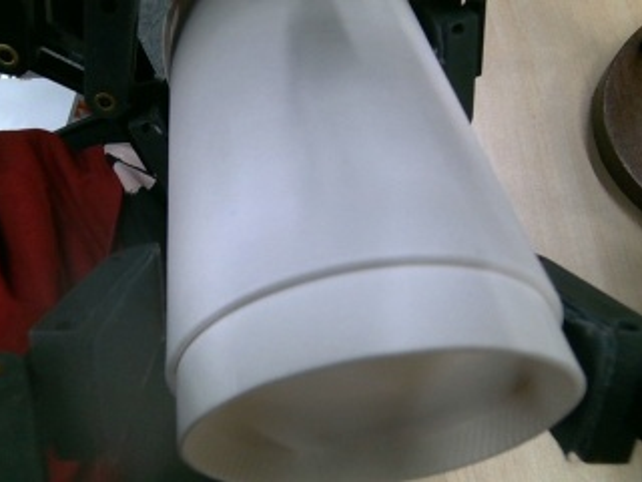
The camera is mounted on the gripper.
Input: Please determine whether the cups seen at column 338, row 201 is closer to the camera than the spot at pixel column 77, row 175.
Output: Yes
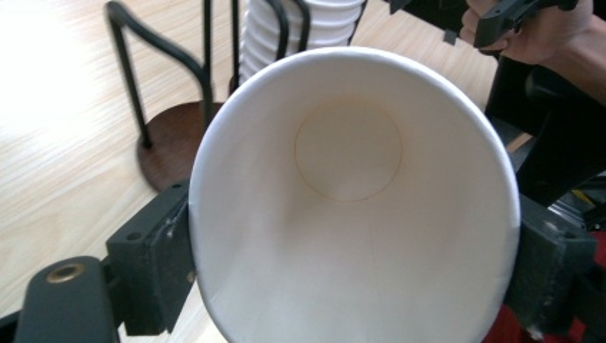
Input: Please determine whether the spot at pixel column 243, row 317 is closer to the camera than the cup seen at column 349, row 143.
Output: Yes
